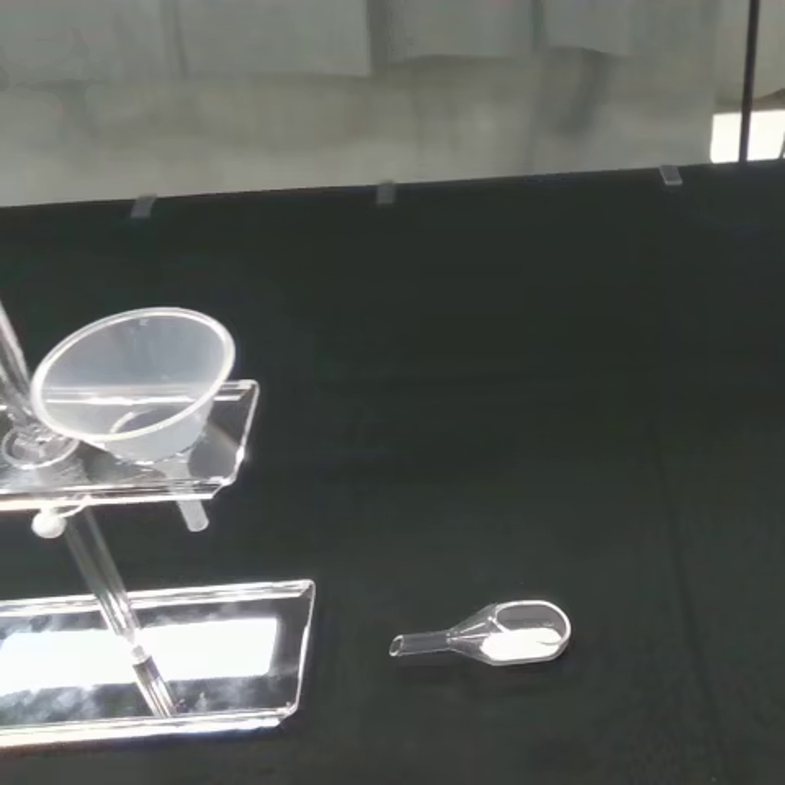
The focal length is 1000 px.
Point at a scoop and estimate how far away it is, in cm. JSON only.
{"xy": [491, 635], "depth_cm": 58.6}
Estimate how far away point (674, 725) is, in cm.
55.2
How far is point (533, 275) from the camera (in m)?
0.91
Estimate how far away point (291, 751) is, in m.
0.55
